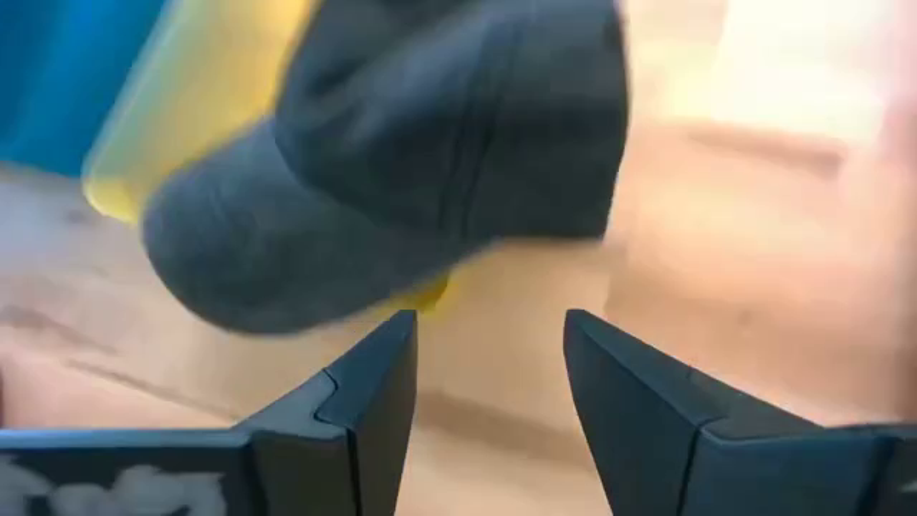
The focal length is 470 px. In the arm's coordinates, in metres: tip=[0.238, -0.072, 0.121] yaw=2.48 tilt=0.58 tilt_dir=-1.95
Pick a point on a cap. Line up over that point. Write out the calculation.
Cap: pixel (417, 159)
Going straight down, the gripper lands at: (525, 346)
Offset right in the picture: about -0.020 m
Offset up in the picture: about 0.044 m
Picture right, in the arm's axes = (cos(yaw), sin(yaw)) = (cos(2.48), sin(2.48)) = (-0.789, 0.614)
Picture up, in the arm's axes = (-sin(yaw), cos(yaw)) = (-0.614, -0.789)
Move = offset right * picture right + offset up * picture up = -0.020 * (-0.789, 0.614) + 0.044 * (-0.614, -0.789) = (-0.011, -0.047) m
New position = tip + move = (0.238, -0.072) + (-0.011, -0.047) = (0.227, -0.119) m
Distance to move = sqrt((-0.011)^2 + (-0.047)^2) = 0.048 m
Lined up before moving (within 0.02 m)? 0.048 >= 0.02, so no
